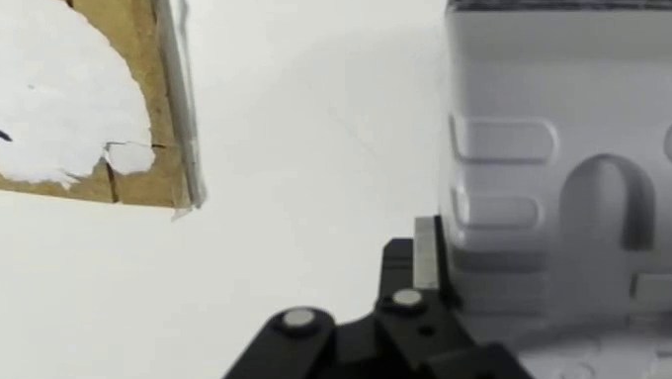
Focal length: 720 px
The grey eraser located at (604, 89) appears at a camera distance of 4.6 inches.
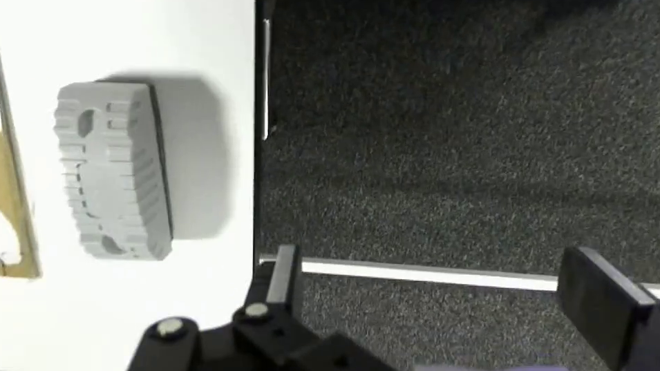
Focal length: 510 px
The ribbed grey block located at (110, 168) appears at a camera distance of 13.3 inches.
